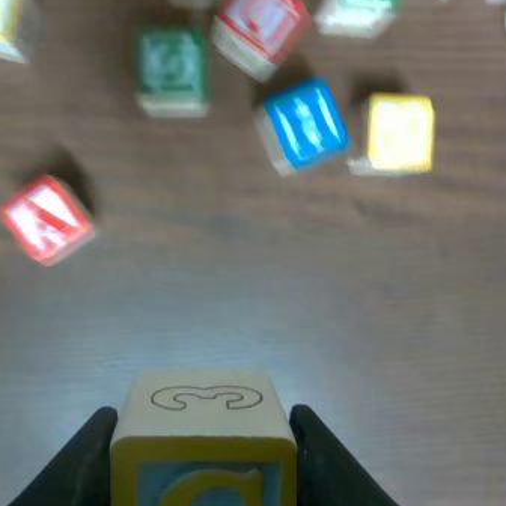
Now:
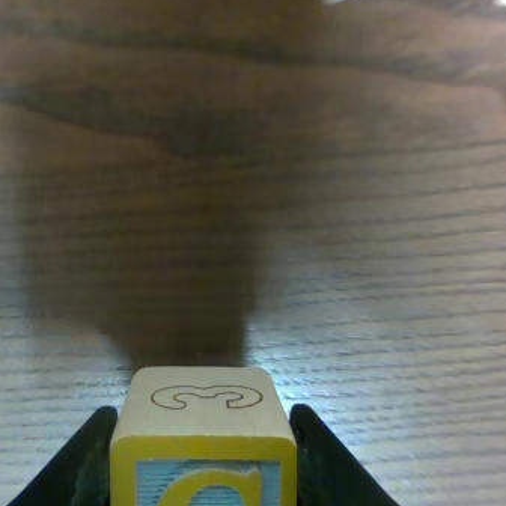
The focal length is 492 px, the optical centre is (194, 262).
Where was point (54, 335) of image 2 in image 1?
[159, 318]
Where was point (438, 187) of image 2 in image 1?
[331, 249]
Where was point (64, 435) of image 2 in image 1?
[161, 367]
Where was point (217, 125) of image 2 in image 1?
[232, 224]
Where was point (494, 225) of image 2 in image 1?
[357, 266]
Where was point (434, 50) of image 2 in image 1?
[324, 191]
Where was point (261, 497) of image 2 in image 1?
moved
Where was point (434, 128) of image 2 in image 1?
[327, 224]
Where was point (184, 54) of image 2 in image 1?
[217, 195]
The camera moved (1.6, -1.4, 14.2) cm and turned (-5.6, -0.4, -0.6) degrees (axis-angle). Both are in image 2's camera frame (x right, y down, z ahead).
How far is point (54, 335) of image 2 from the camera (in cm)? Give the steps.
Match in image 1: (159, 318)
Lens distortion: small
Without the rotation = (159, 318) rotated by (5.6, 0.4, 0.6) degrees = (162, 269)
Shift in x = 162 - 54 = 108 px
Pixels from centre = 162 - 194 = -32 px
Depth = (focal length × move right - pixels from centre × move ahead) / shift = (492 × 1.6 - (-32) × 14.2) / 108 = (787.2 - (-454.4)) / 108 = 1241.6 / 108 = 11.5 cm
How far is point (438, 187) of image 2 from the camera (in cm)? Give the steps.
Match in image 1: (331, 249)
Lens distortion: small
Without the rotation = (331, 249) rotated by (5.6, 0.4, 0.6) degrees = (336, 202)
Shift in x = 336 - 438 = -102 px
Pixels from centre = 336 - 194 = 142 px
Depth = (focal length × move right - pixels from centre × move ahead) / shift = (492 × 1.6 - 142 × 14.2) / (-102) = (787.2 - 2016.4) / (-102) = -1229.2 / (-102) = 12.1 cm
